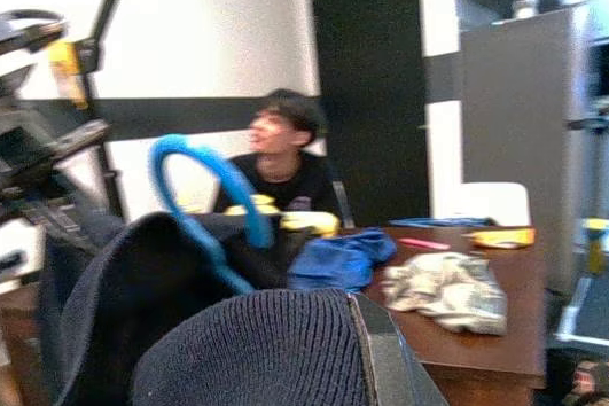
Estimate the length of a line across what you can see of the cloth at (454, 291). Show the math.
True span ≈ 19.3 cm
Opposite edges: (383, 286), (505, 296)
Span in pixels = √((505 - 383)² + (296 - 286)²) = 122 px
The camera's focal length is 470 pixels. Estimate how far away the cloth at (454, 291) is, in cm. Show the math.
Distance = focal length · true span / span in pixels = 470 · 19.3 / 122 = 74.4 cm
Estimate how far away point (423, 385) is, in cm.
7.8
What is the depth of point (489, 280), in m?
0.776
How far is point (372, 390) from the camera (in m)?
0.070
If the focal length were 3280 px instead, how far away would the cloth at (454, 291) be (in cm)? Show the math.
Distance = focal length · true span / span in pixels = 3280 · 19.3 / 122 = 518.9 cm
